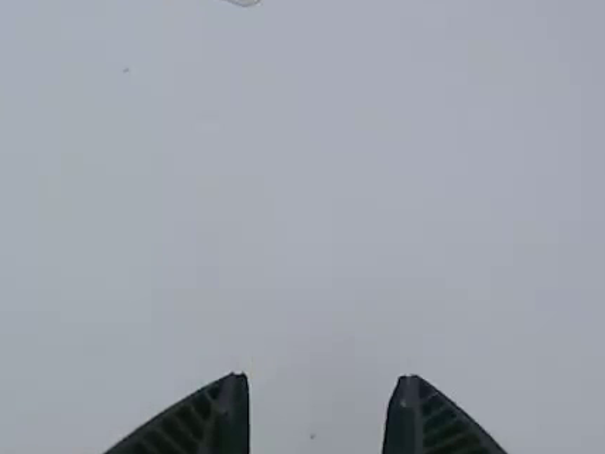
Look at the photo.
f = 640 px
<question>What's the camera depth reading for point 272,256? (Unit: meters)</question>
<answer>0.32</answer>
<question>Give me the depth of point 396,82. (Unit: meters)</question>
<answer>0.30</answer>
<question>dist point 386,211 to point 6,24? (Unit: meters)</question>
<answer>0.20</answer>
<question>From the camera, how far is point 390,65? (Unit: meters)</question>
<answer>0.30</answer>
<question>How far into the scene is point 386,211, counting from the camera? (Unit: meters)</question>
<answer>0.31</answer>
